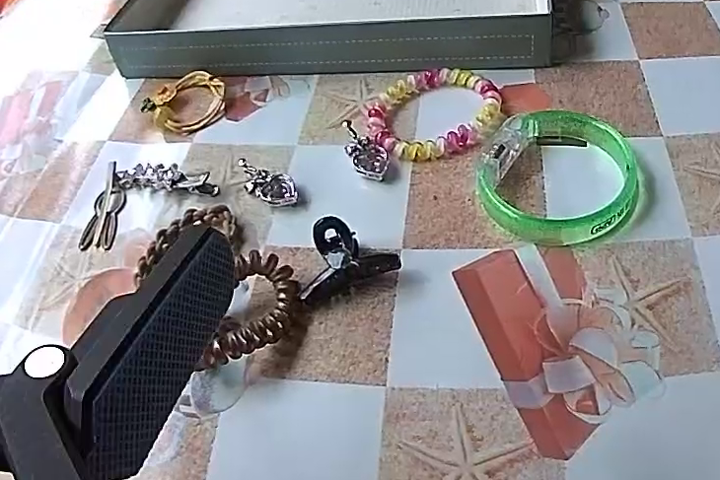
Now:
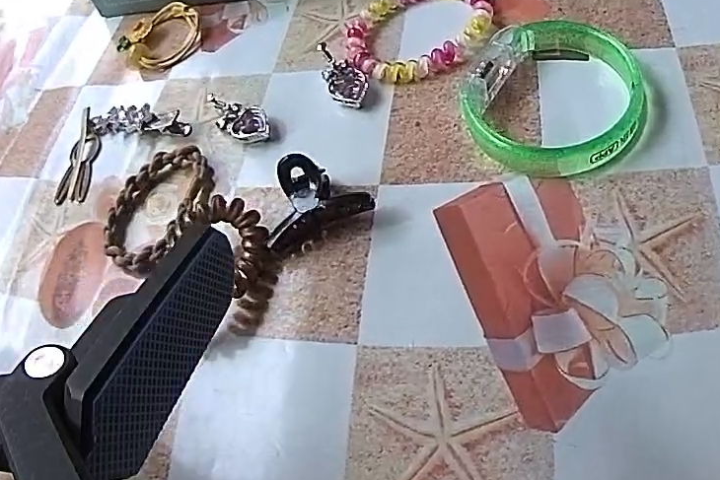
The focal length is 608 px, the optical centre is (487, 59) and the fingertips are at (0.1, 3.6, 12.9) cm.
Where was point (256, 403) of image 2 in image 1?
[290, 438]
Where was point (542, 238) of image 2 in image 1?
[550, 297]
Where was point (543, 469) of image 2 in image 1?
out of view
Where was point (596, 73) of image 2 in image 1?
[593, 158]
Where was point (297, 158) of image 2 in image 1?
[332, 220]
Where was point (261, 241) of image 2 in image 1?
[294, 294]
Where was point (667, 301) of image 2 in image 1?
[659, 350]
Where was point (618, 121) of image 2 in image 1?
[614, 200]
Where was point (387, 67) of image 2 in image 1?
[406, 146]
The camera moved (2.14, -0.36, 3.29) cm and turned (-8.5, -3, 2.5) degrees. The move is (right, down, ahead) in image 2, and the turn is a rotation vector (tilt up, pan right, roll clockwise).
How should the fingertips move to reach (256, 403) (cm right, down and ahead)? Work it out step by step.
Match in image 1: (290, 438)
Lens distortion: too large to triangulate
Estimated depth ≈ 16.9 cm
Right of the camera ≈ -7.7 cm
Down from the camera ≈ 11.5 cm
From the fingertips = (right, down, depth) − fingertips = (-7.7, 11.5, 16.9) − (0.1, 3.6, 12.9) = (-7.8, 7.9, 4.0) cm
Between the fingers? no
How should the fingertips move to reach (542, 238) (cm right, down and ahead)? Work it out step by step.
Match in image 1: (550, 297)
Lens distortion: significant, but it mostly cancels in the depth
Without the rotation = (550, 297) rotated by (8.5, 3, -2.5) degrees = (587, 196)
Shift in x = 587 − 542 = 45 px
Pixels from centre = 587 − 487 = 100 px
Depth = (focal length × move right − pixels from centre × move ahead) / shift = (608 × 2.14 − 100 × 3.29) / 45 = (1301.12 − 329) / 45 = 972.12 / 45 = 21.6 cm
Right of the camera ≈ 2.1 cm
Down from the camera ≈ 6.6 cm
From the fingertips = (right, down, depth) − fingertips = (2.1, 6.6, 21.6) − (0.1, 3.6, 12.9) = (2.0, 3.0, 8.7) cm
Between the fingers? no
